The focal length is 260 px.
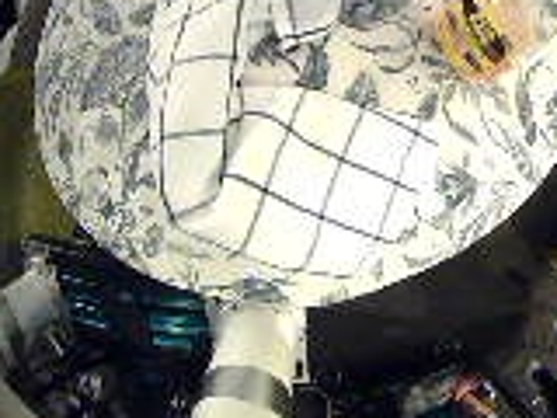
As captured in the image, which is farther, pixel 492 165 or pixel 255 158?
pixel 492 165

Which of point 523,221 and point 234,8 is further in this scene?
point 523,221

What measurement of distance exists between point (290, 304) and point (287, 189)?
0.536 ft

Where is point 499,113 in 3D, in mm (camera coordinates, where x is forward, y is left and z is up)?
(231, -254, 128)

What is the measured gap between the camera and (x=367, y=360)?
1.177 metres

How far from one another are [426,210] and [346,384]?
125.9cm

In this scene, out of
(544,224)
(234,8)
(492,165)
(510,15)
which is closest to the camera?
(510,15)

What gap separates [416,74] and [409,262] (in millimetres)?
224

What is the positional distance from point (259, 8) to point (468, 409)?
4.807 feet

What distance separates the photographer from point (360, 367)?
119.0 cm

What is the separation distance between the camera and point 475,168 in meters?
0.248

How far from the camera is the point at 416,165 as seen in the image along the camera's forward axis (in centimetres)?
23.2

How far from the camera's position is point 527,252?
0.940m

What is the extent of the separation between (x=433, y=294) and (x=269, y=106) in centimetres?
121.6

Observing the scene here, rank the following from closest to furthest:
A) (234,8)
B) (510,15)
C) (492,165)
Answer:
(510,15) < (234,8) < (492,165)

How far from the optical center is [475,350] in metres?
1.079

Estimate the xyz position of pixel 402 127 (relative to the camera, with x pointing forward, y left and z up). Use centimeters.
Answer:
(23.1, -11.3, 8.3)

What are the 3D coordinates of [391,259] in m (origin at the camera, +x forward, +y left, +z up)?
(0.285, -0.127, -0.060)

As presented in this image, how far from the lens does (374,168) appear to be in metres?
0.240

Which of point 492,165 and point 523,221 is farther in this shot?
point 523,221

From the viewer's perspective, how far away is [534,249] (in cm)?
92.7

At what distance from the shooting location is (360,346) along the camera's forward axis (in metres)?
1.170

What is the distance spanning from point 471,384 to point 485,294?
499 millimetres
